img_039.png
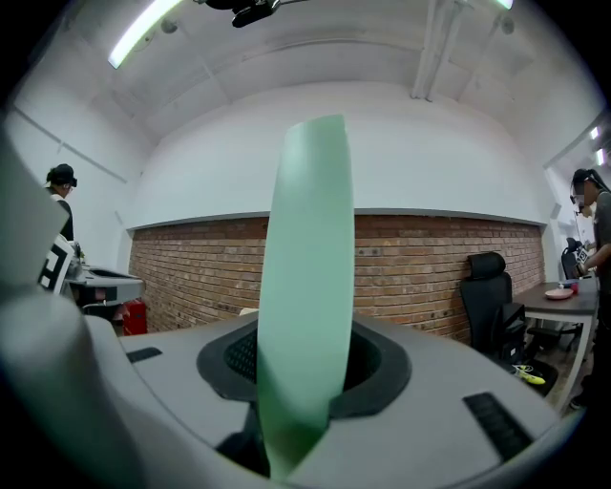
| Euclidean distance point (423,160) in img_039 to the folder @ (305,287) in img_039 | 119 centimeters |
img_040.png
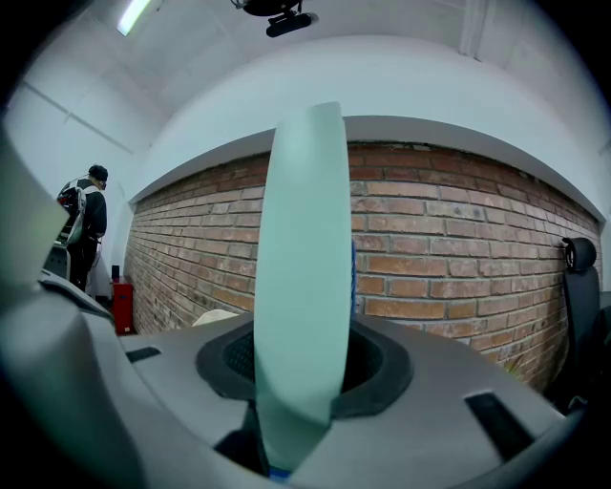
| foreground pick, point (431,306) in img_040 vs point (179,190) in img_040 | point (431,306) in img_040 |
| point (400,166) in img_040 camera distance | 39 centimeters |
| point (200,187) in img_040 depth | 67 centimeters |
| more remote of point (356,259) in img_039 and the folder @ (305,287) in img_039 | point (356,259) in img_039 |
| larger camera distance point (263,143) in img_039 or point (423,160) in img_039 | point (263,143) in img_039 |
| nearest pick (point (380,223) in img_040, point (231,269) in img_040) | point (380,223) in img_040 |
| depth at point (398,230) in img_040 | 36 centimeters |
